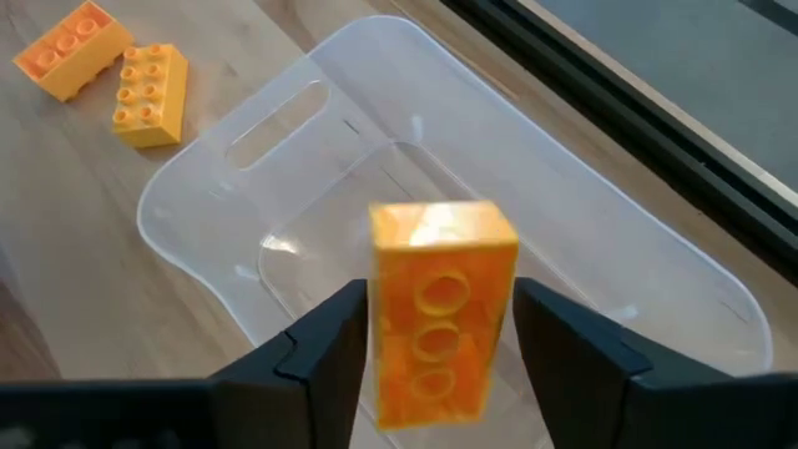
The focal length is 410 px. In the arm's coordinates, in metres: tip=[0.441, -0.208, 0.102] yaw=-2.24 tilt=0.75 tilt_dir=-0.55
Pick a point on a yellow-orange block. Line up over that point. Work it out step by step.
Yellow-orange block: at (444, 311)
Going straight down, the gripper lands at: (443, 294)
Gap right in the picture ~ 0.001 m
Gap up in the picture ~ -0.007 m
Picture right, in the arm's axes = (cos(yaw), sin(yaw)) = (cos(-2.24), sin(-2.24)) = (-0.620, -0.784)
Picture up, in the arm's axes = (-sin(yaw), cos(yaw)) = (0.784, -0.620)
Move = gap right * picture right + gap up * picture up = 0.001 * (-0.620, -0.784) + (-0.007) * (0.784, -0.620) = (-0.006, 0.004) m
Target = tip + move = (0.441, -0.208) + (-0.006, 0.004) = (0.435, -0.204) m
Distance to move = sqrt((-0.006)**2 + 0.004**2) = 0.007 m
Already lined up (within 0.02 m)? 0.007 < 0.02, so yes
